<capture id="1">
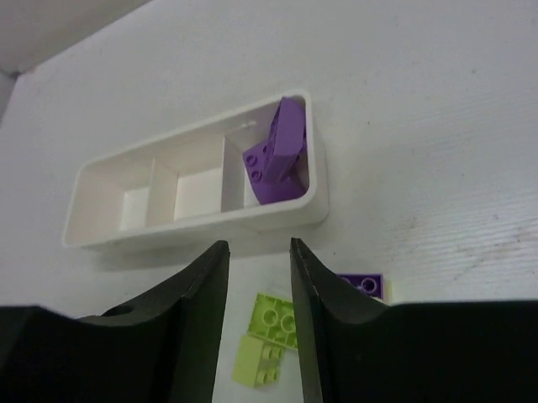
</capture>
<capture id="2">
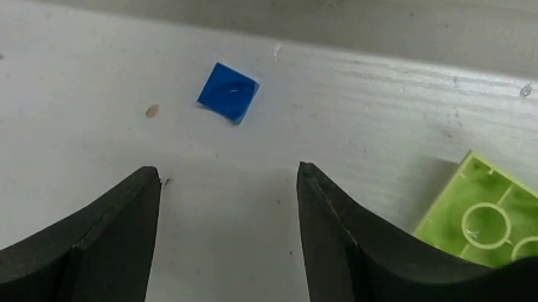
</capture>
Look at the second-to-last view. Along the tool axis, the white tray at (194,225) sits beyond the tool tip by 7.1 cm.
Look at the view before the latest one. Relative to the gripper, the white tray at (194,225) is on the left.
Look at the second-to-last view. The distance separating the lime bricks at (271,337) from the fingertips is 12.2 cm.
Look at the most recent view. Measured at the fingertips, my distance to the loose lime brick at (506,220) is 8.2 cm.
